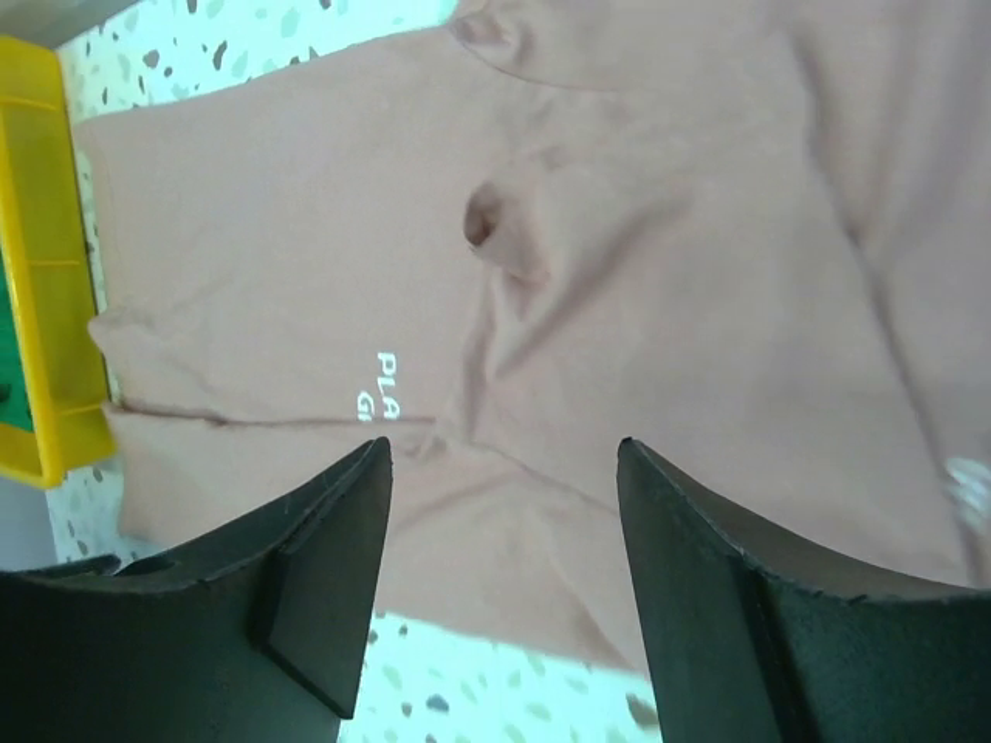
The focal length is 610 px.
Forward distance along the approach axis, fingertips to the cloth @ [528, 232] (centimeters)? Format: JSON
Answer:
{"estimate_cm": 15.7}
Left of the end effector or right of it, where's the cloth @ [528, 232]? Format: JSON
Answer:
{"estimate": "right"}
